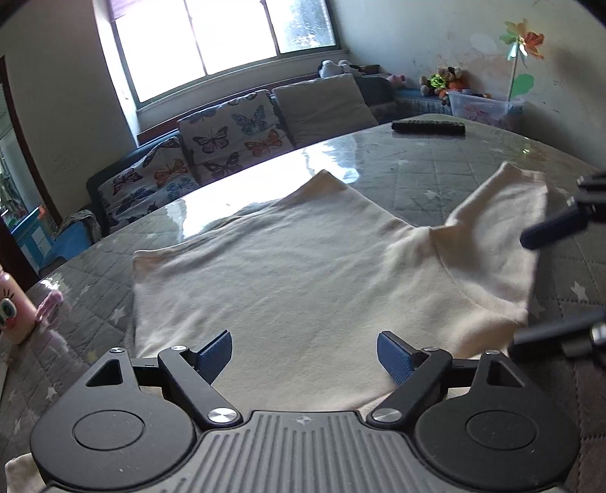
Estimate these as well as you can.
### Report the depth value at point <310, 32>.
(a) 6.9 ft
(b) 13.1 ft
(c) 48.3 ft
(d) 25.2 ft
a

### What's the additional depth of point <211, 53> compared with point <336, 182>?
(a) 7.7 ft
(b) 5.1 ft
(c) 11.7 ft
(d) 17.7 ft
b

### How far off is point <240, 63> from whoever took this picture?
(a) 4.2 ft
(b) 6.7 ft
b

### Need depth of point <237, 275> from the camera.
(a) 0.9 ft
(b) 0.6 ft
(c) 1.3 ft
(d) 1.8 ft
a

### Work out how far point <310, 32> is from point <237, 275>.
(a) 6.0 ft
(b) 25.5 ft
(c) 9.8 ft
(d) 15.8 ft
c

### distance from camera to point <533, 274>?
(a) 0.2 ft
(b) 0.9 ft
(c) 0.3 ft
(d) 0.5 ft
d

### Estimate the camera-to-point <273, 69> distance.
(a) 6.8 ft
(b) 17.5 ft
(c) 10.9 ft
a

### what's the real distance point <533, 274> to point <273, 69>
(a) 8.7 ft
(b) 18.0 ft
a

